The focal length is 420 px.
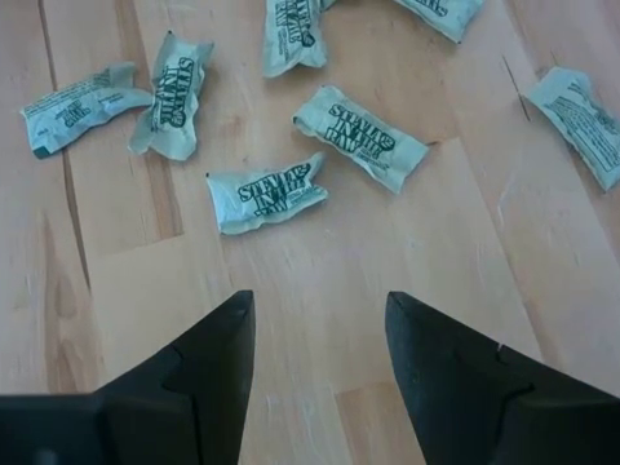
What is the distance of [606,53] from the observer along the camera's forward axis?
0.684 feet

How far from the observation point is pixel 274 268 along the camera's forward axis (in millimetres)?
176

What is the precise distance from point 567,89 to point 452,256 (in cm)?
9.3

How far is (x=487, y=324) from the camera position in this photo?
176mm

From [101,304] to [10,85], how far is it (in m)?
0.114

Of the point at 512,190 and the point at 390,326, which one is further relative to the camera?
the point at 512,190

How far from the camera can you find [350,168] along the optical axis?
187 mm

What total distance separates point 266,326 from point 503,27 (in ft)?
0.594

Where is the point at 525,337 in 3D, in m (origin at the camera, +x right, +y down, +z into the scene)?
(0.088, 0.043, 0.176)

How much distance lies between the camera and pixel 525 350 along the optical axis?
0.175 meters

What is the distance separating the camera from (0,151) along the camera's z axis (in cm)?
18.0

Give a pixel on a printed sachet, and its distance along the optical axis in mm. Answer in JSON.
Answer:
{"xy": [266, 194], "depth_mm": 172}

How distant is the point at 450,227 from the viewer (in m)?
0.184

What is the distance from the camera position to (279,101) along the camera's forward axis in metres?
0.193

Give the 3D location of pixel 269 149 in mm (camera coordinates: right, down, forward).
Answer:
(-19, -37, 187)

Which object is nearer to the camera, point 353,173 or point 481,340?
point 481,340

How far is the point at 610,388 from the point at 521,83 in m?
0.137

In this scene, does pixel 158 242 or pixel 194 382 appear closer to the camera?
pixel 194 382
